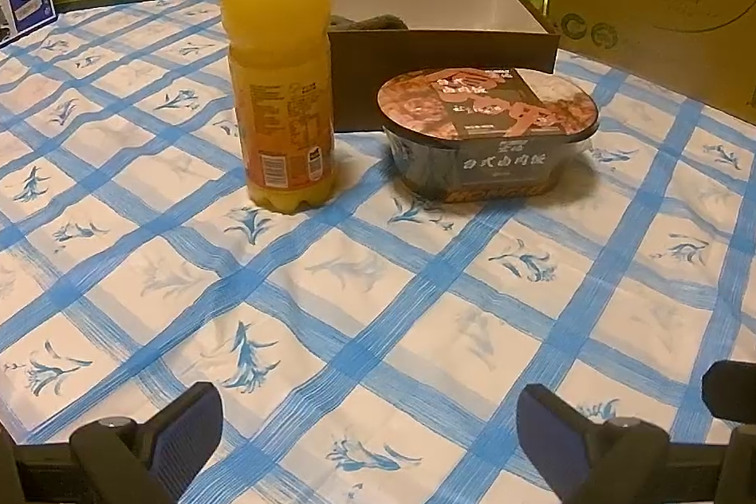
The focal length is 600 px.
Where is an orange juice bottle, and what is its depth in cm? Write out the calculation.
Pixel: (277, 61)
Opposite edges: (228, 57), (330, 54)
Size in the image = √((330 - 228)² + (57 - 54)²) = 102 px
True size ≈ 8.3 cm
Depth = focal length · true size / size in the image = 600 · 8.3 / 102 = 48.8 cm
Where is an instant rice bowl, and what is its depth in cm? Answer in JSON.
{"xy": [490, 131], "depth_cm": 48.8}
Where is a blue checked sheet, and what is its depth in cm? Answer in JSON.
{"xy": [306, 301], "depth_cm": 45.8}
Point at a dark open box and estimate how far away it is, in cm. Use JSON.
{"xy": [448, 41], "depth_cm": 57.1}
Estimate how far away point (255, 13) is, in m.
0.42
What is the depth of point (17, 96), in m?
0.72
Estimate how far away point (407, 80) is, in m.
0.55
